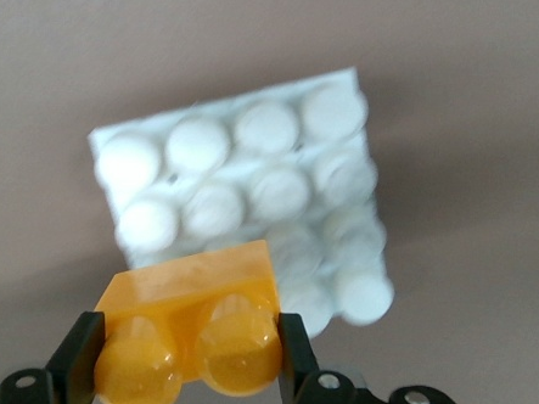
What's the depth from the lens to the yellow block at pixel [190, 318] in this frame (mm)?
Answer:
about 157mm
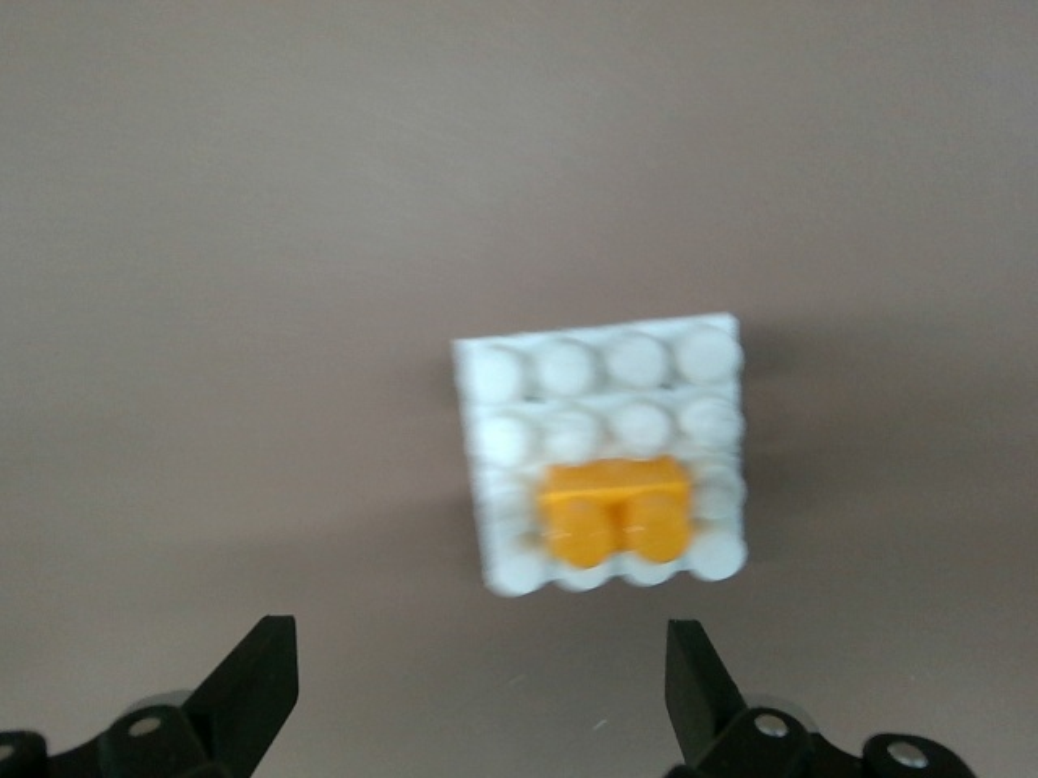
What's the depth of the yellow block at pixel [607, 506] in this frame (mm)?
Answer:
about 274mm
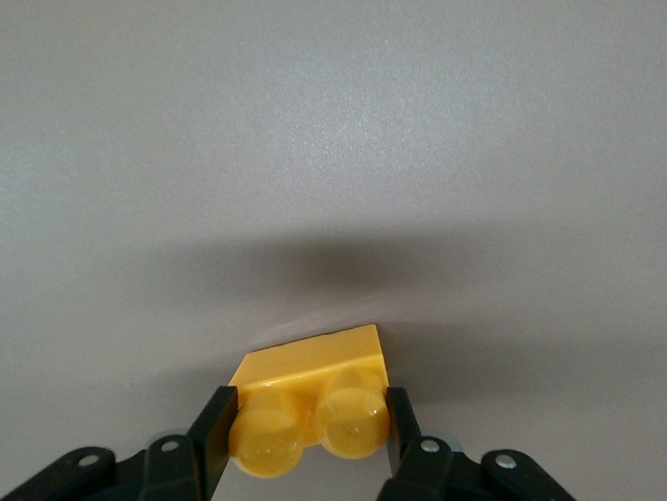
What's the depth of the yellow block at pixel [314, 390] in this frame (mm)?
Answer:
about 155mm
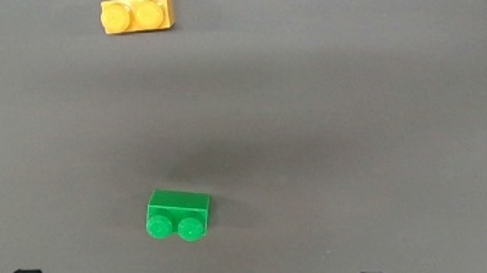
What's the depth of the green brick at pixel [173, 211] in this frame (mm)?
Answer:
about 553mm
